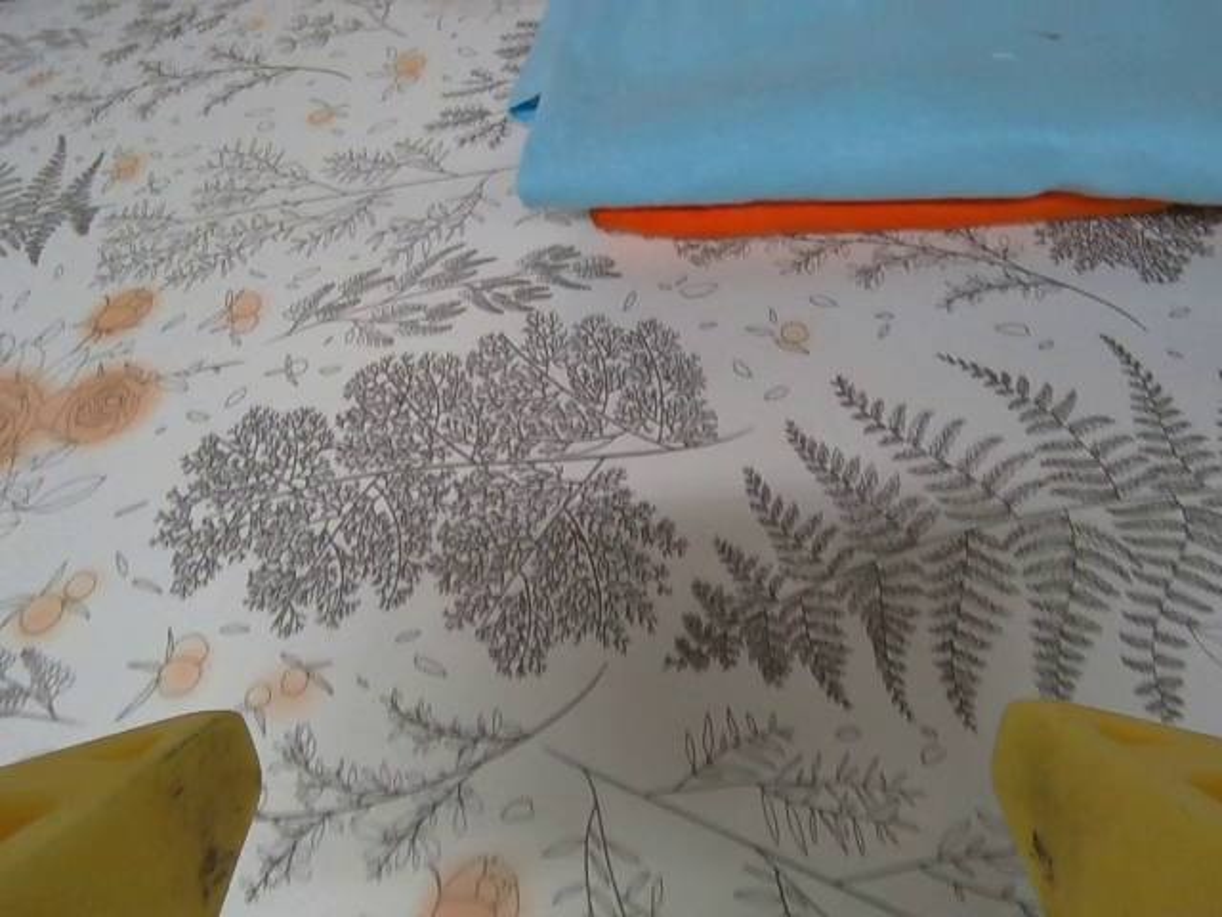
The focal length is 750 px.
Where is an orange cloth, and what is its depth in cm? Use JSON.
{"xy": [860, 214], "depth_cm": 21.7}
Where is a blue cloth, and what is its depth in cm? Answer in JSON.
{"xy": [860, 94], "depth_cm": 19.3}
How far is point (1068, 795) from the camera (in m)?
0.08
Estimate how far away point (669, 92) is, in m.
0.21
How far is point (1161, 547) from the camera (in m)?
0.17
